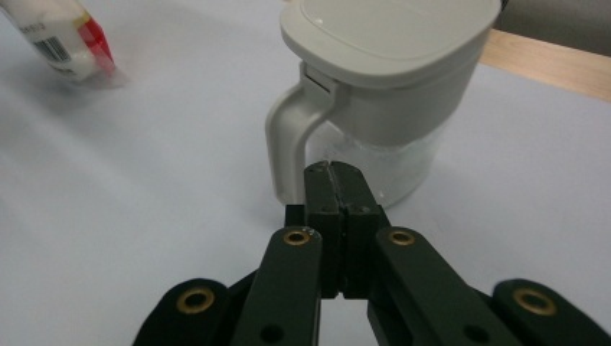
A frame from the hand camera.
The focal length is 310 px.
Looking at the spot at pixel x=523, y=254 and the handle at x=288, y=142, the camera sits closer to the handle at x=288, y=142.
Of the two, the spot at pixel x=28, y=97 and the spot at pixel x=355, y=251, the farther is the spot at pixel x=28, y=97.
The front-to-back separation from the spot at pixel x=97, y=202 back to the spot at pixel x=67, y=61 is 39 mm.
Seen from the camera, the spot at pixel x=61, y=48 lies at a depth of 254 mm.
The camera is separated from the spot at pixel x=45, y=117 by 278 mm.
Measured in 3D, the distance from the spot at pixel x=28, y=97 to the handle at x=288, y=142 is 304 mm.
